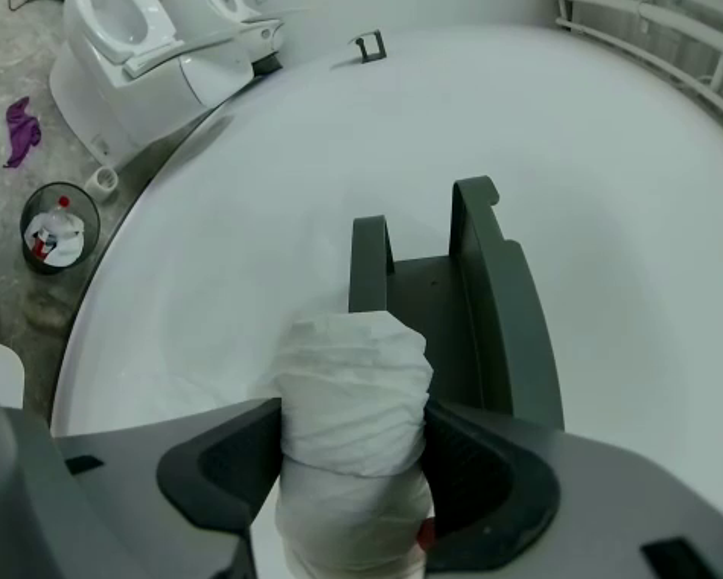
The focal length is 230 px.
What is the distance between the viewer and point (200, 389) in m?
0.22

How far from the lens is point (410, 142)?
30.9 cm

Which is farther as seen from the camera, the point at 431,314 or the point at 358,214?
the point at 358,214

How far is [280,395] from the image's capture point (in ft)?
0.27

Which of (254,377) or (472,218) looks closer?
(472,218)

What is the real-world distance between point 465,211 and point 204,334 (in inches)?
12.17

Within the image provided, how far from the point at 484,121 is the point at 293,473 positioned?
0.45 meters

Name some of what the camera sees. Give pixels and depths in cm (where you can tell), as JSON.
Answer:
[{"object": "dark wall holder", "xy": [483, 308]}, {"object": "fresh white paper roll", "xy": [356, 375], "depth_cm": 7.5}]

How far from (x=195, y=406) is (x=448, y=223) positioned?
13.48 inches

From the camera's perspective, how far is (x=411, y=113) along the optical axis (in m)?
0.35

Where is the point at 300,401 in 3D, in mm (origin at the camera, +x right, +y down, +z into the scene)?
(-21, 39, 74)

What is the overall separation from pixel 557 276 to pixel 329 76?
38.13 inches

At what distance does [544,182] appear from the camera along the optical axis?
20.7cm

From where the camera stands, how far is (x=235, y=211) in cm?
36.1

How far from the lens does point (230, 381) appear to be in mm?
216

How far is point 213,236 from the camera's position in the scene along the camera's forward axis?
0.34m

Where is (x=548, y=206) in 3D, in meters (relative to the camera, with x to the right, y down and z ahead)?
(0.193, -0.084, 0.193)
